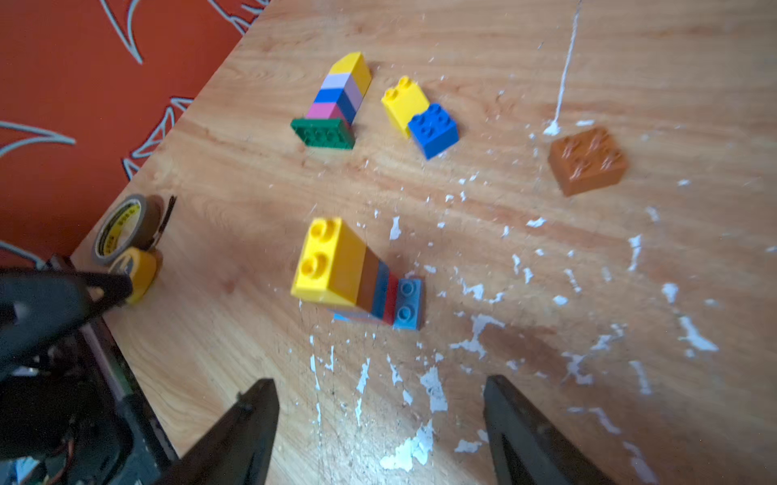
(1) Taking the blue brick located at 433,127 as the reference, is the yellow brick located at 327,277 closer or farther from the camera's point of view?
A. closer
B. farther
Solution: A.
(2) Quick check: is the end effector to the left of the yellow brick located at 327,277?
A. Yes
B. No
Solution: B.
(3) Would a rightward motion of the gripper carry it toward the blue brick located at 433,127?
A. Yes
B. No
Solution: A.
